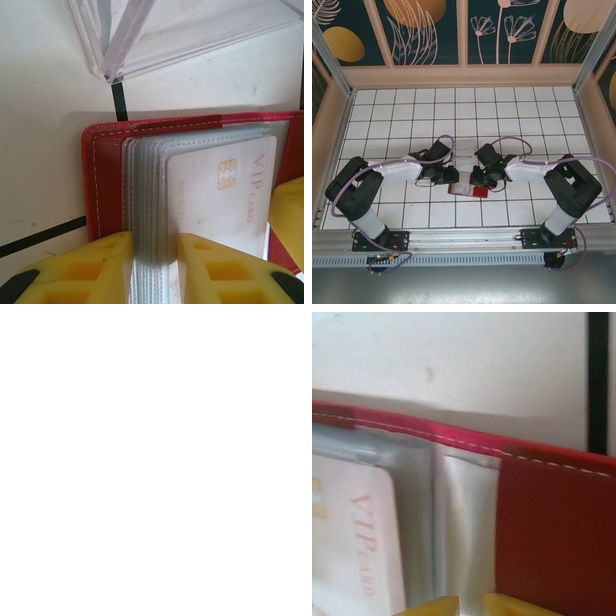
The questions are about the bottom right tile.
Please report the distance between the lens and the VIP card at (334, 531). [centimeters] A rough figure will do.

10 centimeters

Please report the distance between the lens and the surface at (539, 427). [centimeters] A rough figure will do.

7 centimeters

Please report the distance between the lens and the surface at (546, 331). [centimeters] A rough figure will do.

7 centimeters

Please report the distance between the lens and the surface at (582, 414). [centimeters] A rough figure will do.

7 centimeters

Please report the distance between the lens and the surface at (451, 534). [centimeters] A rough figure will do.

9 centimeters

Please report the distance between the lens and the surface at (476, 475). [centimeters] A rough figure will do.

8 centimeters

